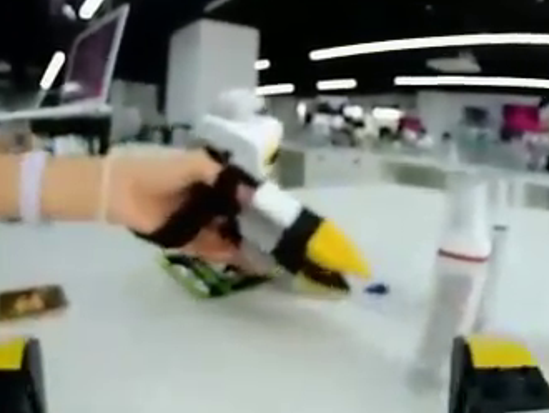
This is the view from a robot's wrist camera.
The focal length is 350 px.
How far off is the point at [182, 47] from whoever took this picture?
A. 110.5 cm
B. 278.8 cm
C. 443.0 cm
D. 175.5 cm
C
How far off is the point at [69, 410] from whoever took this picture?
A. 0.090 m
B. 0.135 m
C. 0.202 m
B
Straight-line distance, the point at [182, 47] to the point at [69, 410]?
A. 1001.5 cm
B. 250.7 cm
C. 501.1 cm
C
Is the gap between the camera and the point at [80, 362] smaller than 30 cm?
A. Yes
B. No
A
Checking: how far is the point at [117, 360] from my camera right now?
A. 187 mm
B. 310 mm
A
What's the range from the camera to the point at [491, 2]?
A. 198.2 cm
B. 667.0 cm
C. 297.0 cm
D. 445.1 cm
C
